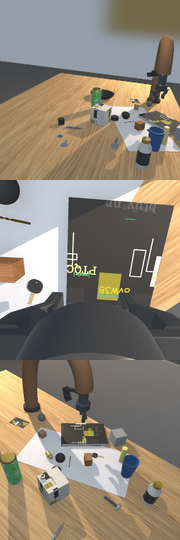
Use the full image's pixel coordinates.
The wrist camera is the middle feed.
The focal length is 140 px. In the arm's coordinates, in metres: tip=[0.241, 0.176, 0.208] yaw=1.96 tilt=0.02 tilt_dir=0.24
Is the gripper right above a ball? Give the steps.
Ball: pixel (9, 191)
Where the gripper would land: (91, 261)
Offset right in the picture ≈ -0.107 m
Offset up in the picture ≈ 0.098 m
Picture right, in the arm's axes = (cos(yaw), sin(yaw)) = (cos(1.96), sin(1.96)) = (-0.379, 0.925)
Picture up, in the arm's axes = (-sin(yaw), cos(yaw)) = (-0.925, -0.379)
Move = offset right · picture right + offset up · picture up = -0.107 · (-0.379, 0.925) + 0.098 · (-0.925, -0.379) = (-0.050, -0.136) m
New position = tip + move = (0.241, 0.176) + (-0.050, -0.136) = (0.191, 0.040) m
Length of the move = √((-0.050)² + (-0.136)²) = 0.145 m
Lined up (within 0.02 m)? 0.145 ≥ 0.02, so no
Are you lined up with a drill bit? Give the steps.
Drill bit: pixel (16, 220)
Where the gripper would land: (91, 261)
Offset right in the picture ≈ -0.118 m
Offset up in the picture ≈ 0.062 m
Picture right, in the arm's axes = (cos(yaw), sin(yaw)) = (cos(1.96), sin(1.96)) = (-0.379, 0.925)
Picture up, in the arm's axes = (-sin(yaw), cos(yaw)) = (-0.925, -0.379)
Move = offset right · picture right + offset up · picture up = -0.118 · (-0.379, 0.925) + 0.062 · (-0.925, -0.379) = (-0.013, -0.133) m
New position = tip + move = (0.241, 0.176) + (-0.013, -0.133) = (0.228, 0.043) m
Length of the move = √((-0.013)² + (-0.133)²) = 0.134 m
Lined up (within 0.02 m)? 0.134 ≥ 0.02, so no
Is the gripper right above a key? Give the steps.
Key: pixel (34, 288)
Where the gripper would land: (91, 261)
Offset right in the picture ≈ -0.104 m
Offset up in the picture ≈ -0.055 m
Picture right, in the arm's axes = (cos(yaw), sin(yaw)) = (cos(1.96), sin(1.96)) = (-0.379, 0.925)
Picture up, in the arm's axes = (-sin(yaw), cos(yaw)) = (-0.925, -0.379)
Move = offset right · picture right + offset up · picture up = -0.104 · (-0.379, 0.925) + (-0.055) · (-0.925, -0.379) = (0.090, -0.075) m
New position = tip + move = (0.241, 0.176) + (0.090, -0.075) = (0.331, 0.101) m
Length of the move = √(0.090² + (-0.075)²) = 0.117 m
Lined up (within 0.02 m)? 0.117 ≥ 0.02, so no
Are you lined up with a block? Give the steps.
Block: pixel (11, 269)
Where the gripper would land: (91, 261)
Offset right in the picture ≈ -0.120 m
Offset up in the picture ≈ -0.007 m
Picture right, in the arm's axes = (cos(yaw), sin(yaw)) = (cos(1.96), sin(1.96)) = (-0.379, 0.925)
Picture up, in the arm's axes = (-sin(yaw), cos(yaw)) = (-0.925, -0.379)
Move = offset right · picture right + offset up · picture up = -0.120 · (-0.379, 0.925) + (-0.007) · (-0.925, -0.379) = (0.052, -0.108) m
New position = tip + move = (0.241, 0.176) + (0.052, -0.108) = (0.293, 0.068) m
Length of the move = √(0.052² + (-0.108)²) = 0.120 m
Lined up (within 0.02 m)? 0.120 ≥ 0.02, so no
